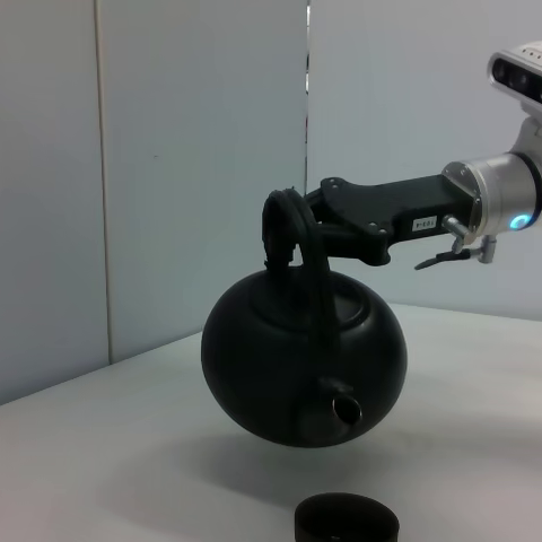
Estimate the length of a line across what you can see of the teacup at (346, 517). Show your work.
Actual size ≈ 5.2 cm
Endpoints: (295, 517), (396, 517)
Size in pixels = 396 - 295 = 101 px
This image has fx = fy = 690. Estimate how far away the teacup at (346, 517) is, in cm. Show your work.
Depth = focal length × actual size / size in pixels = 690 × 5.2 / 101 = 35.5 cm
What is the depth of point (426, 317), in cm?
87.8
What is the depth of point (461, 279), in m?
0.901
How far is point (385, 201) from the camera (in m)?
0.449
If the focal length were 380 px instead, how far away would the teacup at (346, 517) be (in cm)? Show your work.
Depth = focal length × actual size / size in pixels = 380 × 5.2 / 101 = 19.6 cm
